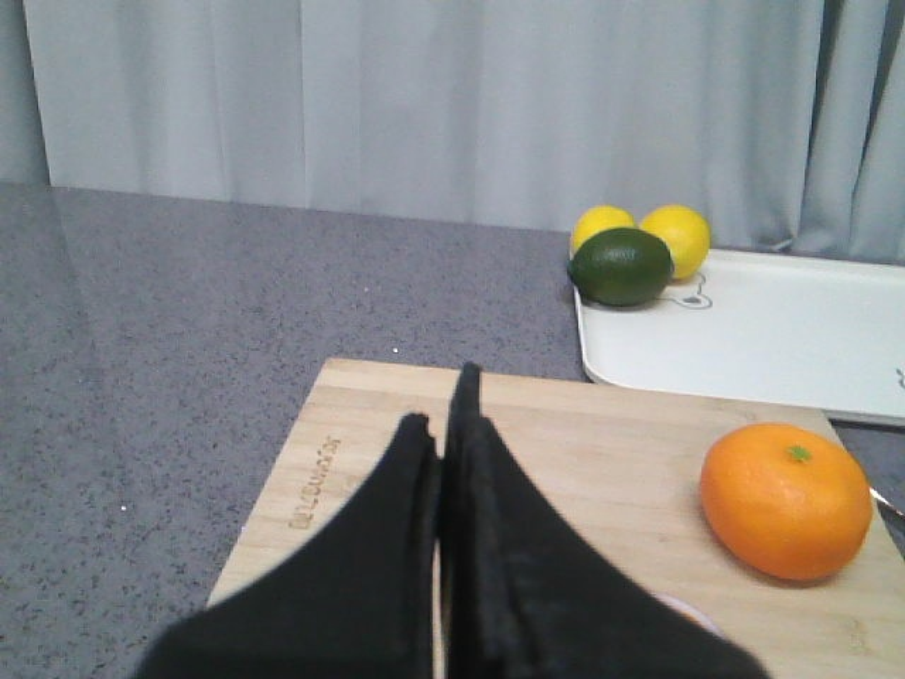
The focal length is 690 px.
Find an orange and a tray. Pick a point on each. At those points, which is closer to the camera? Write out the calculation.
Orange: at (786, 502), depth ~ 31.3 cm
Tray: at (768, 328), depth ~ 58.5 cm
Compare the depths: 31.3 < 58.5
Closer: orange
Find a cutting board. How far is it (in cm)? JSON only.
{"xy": [614, 453], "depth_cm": 40.6}
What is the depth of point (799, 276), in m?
0.684
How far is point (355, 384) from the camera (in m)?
0.453
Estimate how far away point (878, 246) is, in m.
0.737
